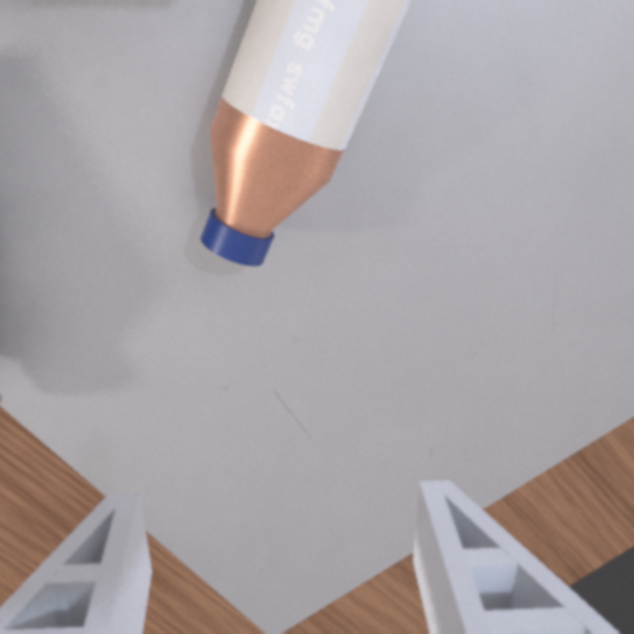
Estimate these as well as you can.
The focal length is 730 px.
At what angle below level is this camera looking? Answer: about 65 degrees
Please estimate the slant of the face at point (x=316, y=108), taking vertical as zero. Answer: about 76 degrees
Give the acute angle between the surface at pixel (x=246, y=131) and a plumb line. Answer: about 58 degrees
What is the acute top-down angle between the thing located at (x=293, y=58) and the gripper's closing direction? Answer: about 66 degrees
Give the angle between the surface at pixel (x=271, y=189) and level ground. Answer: about 27 degrees
